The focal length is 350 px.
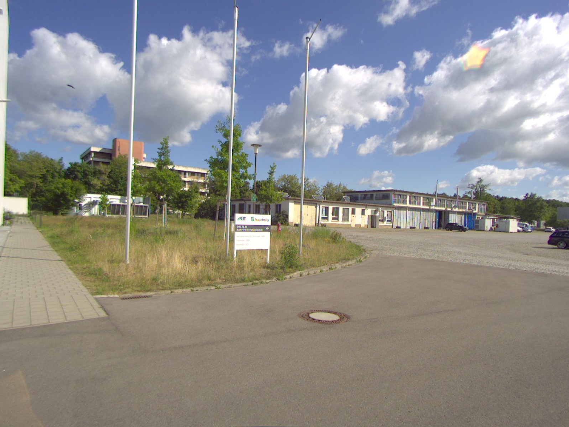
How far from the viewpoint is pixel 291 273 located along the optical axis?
9.25 metres

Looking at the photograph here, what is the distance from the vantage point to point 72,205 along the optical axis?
5062cm

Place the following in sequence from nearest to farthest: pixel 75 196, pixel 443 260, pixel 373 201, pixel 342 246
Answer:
pixel 443 260
pixel 342 246
pixel 75 196
pixel 373 201

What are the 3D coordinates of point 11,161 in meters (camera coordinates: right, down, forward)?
(-56.75, -10.35, 70.31)

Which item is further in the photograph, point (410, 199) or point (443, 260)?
point (410, 199)

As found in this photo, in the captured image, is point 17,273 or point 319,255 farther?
point 319,255

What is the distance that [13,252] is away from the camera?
10086 mm

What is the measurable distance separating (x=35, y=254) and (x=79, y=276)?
4.17m

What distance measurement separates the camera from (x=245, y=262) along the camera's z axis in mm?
9679

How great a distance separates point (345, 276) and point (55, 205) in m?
50.3

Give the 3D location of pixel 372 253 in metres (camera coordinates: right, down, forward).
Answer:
(3.83, 1.68, 15.51)

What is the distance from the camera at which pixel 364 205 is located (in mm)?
64922

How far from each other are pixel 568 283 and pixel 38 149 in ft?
298

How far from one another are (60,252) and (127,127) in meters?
4.56

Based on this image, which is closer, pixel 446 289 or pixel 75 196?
pixel 446 289

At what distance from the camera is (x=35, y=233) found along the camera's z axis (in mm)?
17137

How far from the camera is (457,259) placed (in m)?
13.9

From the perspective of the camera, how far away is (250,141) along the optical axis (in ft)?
65.9

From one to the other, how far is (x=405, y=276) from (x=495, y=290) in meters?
2.12

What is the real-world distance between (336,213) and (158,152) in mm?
41243

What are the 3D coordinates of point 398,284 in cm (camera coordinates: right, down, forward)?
(258, 155, 806)

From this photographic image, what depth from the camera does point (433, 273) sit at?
10.0 metres

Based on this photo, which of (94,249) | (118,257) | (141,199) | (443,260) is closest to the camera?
(118,257)
